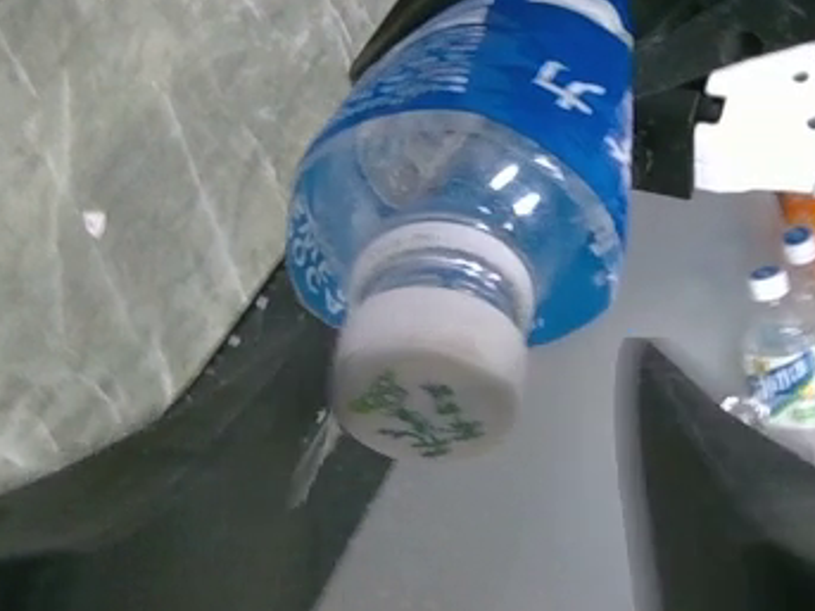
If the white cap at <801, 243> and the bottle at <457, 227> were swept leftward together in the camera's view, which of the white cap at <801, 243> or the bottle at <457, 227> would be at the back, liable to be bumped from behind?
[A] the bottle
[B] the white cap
[B]
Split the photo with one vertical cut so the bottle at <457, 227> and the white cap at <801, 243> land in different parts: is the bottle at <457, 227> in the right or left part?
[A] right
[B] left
[B]
